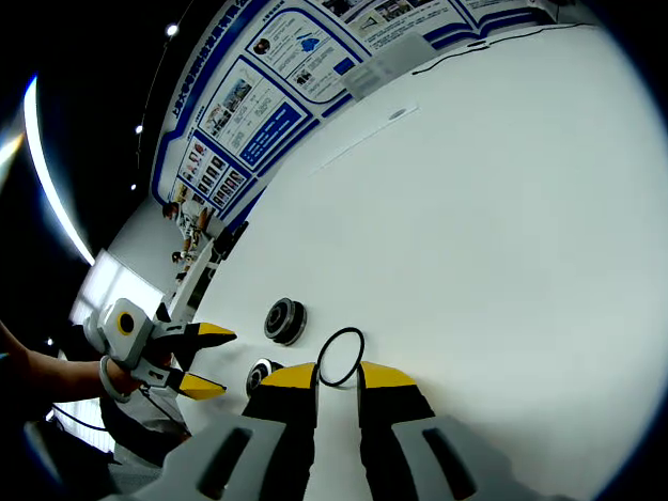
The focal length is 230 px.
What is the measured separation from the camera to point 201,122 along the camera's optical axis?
82.80 inches

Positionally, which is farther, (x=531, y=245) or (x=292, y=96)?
(x=292, y=96)

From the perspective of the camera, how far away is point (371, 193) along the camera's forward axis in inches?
9.73

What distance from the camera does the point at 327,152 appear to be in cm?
54.6

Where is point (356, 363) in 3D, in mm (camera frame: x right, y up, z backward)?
(13, -68, -123)

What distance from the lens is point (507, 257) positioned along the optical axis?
98 mm

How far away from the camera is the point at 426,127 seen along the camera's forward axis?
25.6 cm

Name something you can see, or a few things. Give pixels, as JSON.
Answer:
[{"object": "loose black rubber ring", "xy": [341, 358]}]

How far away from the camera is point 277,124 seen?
6.839ft

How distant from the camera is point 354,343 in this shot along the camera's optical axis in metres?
0.14

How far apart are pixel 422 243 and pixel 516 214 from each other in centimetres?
7.0

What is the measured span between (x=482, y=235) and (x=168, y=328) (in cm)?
33.3

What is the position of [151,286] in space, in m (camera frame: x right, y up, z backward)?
(-3.344, -0.630, -3.102)

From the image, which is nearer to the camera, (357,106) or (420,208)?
(420,208)

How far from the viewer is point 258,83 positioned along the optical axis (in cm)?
170.8

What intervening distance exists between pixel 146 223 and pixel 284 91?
3.62m

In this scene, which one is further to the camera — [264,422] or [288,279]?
[288,279]

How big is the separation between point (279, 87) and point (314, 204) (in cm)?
210.3
